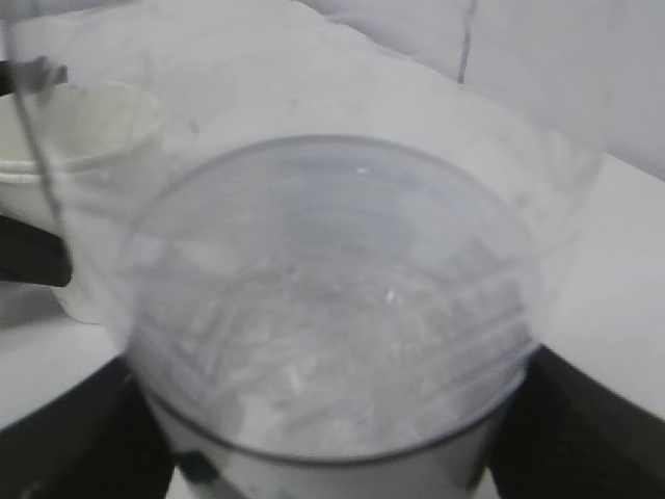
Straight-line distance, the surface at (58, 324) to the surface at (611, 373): 236 mm.
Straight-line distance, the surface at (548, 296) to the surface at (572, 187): 102 mm.
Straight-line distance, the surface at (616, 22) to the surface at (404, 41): 222 mm.
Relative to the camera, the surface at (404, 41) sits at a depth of 503 mm.
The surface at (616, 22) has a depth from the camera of 315 mm.
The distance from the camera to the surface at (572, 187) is 311 mm.
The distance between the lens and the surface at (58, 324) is 231 mm.
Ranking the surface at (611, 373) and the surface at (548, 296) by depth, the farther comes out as the surface at (548, 296).
